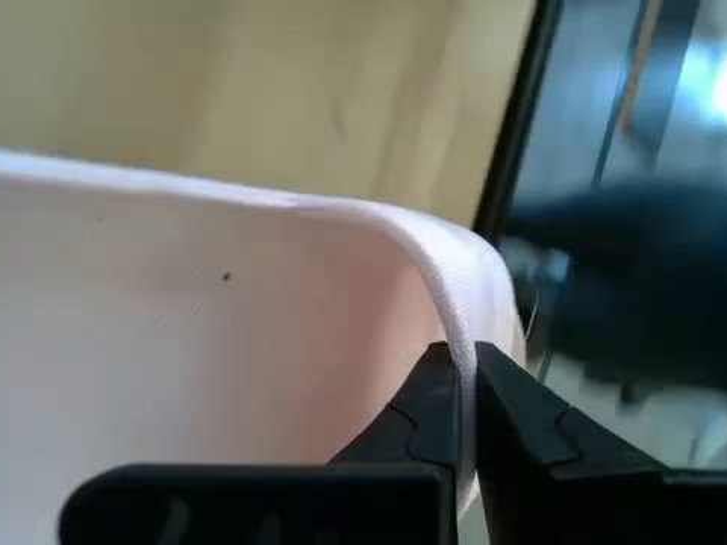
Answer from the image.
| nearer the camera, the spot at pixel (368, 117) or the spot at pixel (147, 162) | the spot at pixel (147, 162) |
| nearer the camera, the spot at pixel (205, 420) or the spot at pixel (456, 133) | the spot at pixel (205, 420) |
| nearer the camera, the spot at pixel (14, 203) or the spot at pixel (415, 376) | the spot at pixel (415, 376) |
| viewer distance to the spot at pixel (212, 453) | 15.3 centimetres |
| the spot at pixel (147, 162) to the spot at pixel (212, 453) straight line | 11.3 centimetres |
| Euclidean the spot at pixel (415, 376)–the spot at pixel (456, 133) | 24.9 centimetres |
